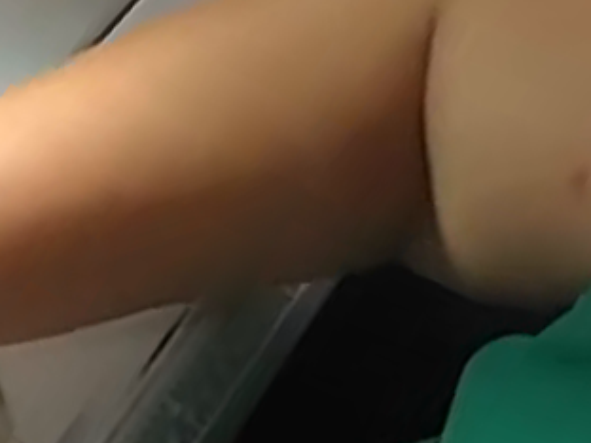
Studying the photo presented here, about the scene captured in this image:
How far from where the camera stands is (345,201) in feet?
1.210

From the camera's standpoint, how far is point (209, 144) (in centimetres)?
32.8

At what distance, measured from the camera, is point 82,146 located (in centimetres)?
31.9

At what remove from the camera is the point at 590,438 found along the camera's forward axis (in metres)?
0.303

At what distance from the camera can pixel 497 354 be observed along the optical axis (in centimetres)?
35.7

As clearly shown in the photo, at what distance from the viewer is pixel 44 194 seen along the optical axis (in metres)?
0.320

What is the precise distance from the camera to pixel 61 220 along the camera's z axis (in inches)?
12.76

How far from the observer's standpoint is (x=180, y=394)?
42.1 centimetres

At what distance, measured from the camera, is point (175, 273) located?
0.357 meters
